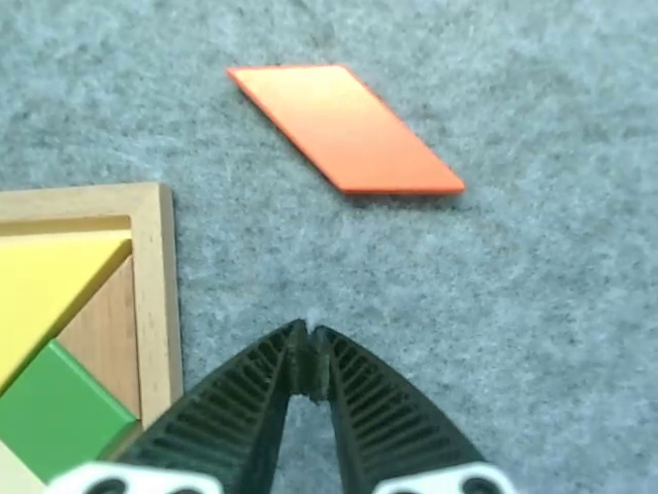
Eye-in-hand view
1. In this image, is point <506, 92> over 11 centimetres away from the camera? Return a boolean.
true
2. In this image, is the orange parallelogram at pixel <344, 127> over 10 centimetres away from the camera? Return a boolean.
true
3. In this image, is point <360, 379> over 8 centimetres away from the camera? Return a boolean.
true
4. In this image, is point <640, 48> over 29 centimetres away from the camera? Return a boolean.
false
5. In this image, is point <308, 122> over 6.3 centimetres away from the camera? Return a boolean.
true
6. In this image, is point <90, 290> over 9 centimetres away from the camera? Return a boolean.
true
